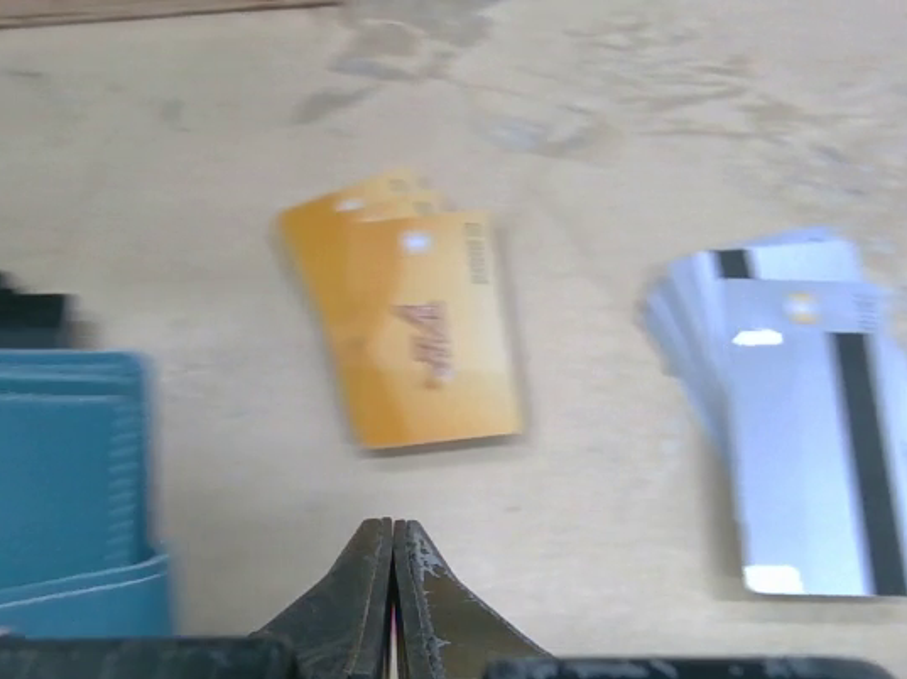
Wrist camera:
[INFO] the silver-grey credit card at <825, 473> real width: 5.3 centimeters.
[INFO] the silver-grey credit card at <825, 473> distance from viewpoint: 22.9 centimeters.
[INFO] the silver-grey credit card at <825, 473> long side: 10.4 centimeters.
